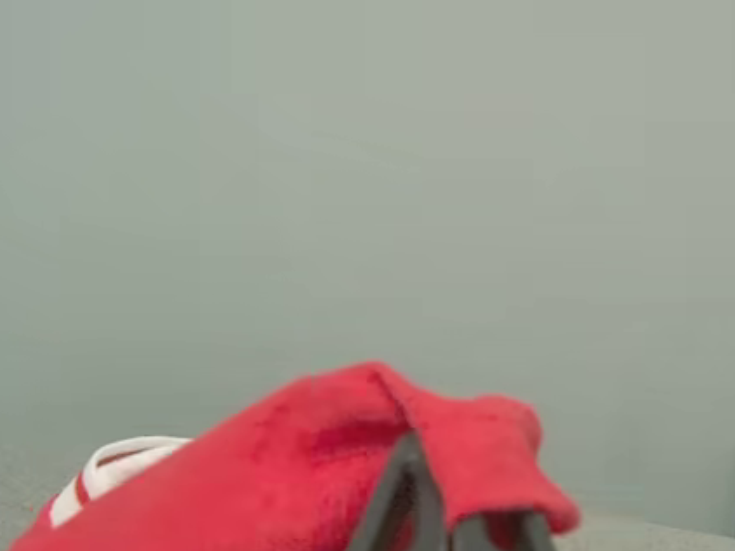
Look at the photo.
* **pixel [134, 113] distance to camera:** 56.4 centimeters.
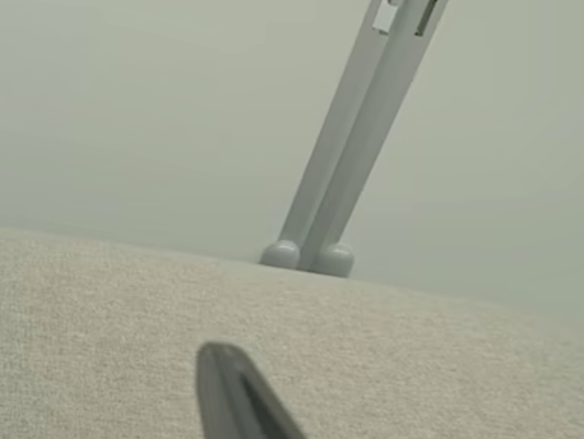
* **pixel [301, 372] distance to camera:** 37.7 centimeters.
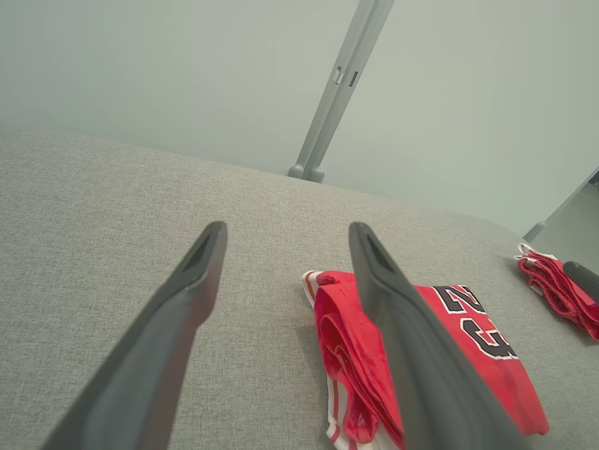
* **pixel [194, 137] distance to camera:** 65.1 centimeters.
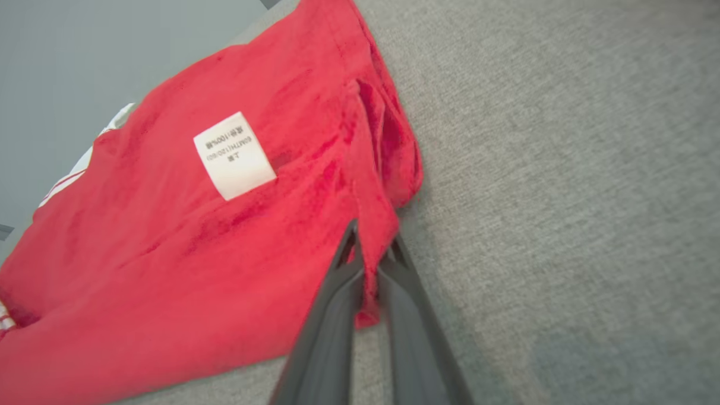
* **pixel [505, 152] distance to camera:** 10.6 centimeters.
